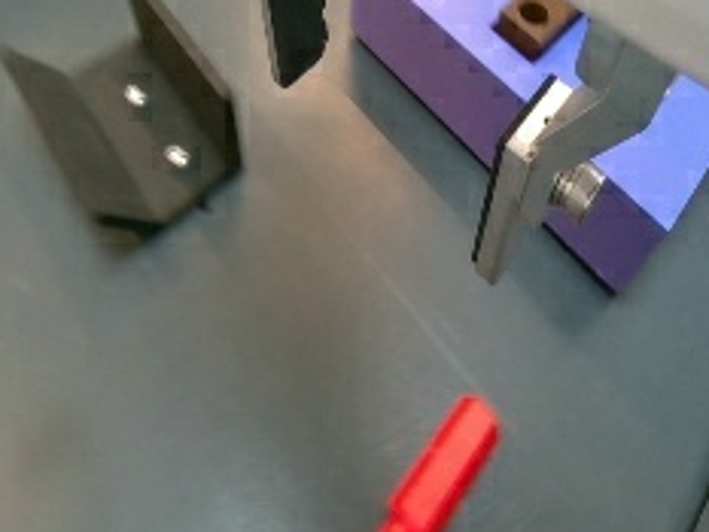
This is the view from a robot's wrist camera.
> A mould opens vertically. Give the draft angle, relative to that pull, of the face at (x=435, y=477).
About 86 degrees
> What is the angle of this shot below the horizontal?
About 59 degrees
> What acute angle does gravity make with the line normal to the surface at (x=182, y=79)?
About 87 degrees
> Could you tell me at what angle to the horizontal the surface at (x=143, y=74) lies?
About 0 degrees
